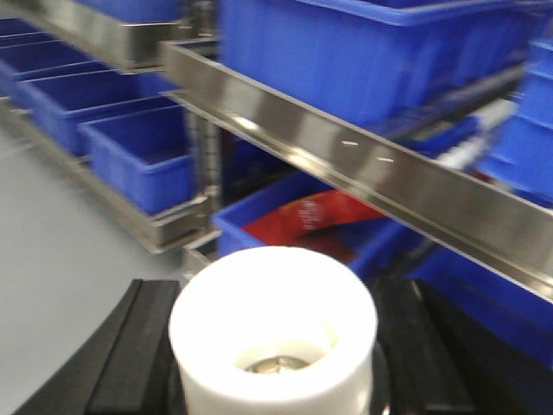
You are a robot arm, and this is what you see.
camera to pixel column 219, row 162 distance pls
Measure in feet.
3.5

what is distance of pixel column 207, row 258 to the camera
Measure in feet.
3.6

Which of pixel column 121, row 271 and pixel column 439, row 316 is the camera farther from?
pixel column 121, row 271

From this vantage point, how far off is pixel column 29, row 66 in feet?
5.8

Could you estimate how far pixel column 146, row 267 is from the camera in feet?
5.2

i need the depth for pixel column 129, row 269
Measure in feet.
5.2

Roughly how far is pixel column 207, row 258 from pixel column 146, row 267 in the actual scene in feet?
1.9

